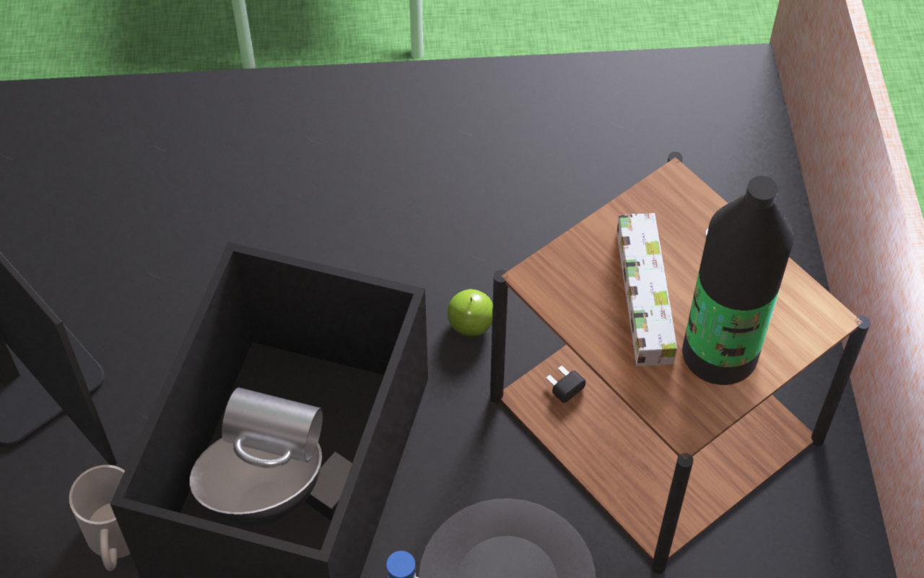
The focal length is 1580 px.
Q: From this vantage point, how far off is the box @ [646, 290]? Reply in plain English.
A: The box @ [646, 290] sits about 1.84 m away.
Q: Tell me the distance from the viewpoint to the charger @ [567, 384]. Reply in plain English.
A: The camera is 2.10 m from the charger @ [567, 384].
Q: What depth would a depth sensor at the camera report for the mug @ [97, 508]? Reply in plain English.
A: The mug @ [97, 508] sits about 2.03 m away.
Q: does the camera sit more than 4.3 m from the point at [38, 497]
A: no
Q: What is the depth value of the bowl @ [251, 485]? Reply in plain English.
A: 2.03 m from the camera.
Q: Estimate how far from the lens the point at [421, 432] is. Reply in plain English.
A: Estimated at 2.10 m.
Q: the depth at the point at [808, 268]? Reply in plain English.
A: Estimated at 2.24 m.
